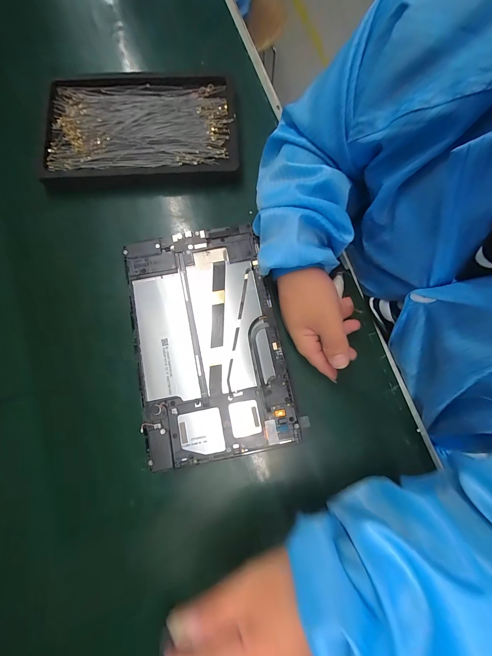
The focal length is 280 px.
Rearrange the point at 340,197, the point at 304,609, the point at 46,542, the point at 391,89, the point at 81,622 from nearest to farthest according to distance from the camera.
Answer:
the point at 304,609 < the point at 391,89 < the point at 340,197 < the point at 81,622 < the point at 46,542

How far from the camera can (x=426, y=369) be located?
0.895 feet

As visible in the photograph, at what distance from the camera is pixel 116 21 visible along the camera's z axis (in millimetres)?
420

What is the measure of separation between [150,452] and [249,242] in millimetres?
242

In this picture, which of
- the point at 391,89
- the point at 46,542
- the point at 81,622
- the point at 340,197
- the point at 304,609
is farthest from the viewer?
the point at 46,542

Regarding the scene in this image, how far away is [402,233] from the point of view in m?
0.232

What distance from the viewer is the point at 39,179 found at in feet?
1.137

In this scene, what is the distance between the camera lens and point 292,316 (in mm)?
278

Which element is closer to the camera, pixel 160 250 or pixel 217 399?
pixel 217 399

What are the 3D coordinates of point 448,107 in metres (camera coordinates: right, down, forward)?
(0.116, -0.127, 0.163)

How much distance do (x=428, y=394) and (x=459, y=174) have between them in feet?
0.655

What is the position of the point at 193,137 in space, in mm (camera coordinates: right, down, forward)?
(-66, -239, 357)

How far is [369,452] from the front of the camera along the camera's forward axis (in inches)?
12.23

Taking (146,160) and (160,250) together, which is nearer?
(160,250)

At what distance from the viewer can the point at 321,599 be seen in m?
0.166

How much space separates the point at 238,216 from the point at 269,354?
0.184m

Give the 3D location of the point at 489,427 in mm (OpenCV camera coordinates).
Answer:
(183, 74, 213)

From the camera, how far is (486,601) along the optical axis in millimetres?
165

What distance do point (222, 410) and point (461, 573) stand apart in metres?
0.203

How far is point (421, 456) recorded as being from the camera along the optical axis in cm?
29.5

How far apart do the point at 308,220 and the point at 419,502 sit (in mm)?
247

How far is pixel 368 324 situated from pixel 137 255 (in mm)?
272

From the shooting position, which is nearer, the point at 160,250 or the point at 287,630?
the point at 287,630
